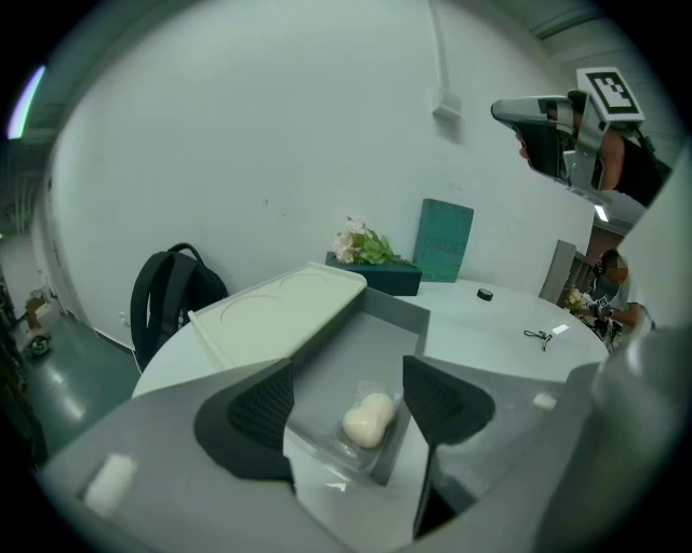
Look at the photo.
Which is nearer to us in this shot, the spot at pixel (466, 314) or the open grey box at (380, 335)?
open grey box at (380, 335)
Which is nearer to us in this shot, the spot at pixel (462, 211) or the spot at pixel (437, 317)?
spot at pixel (437, 317)
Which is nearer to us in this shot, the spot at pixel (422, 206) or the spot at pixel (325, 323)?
spot at pixel (325, 323)
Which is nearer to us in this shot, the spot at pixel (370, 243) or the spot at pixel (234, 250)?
spot at pixel (370, 243)
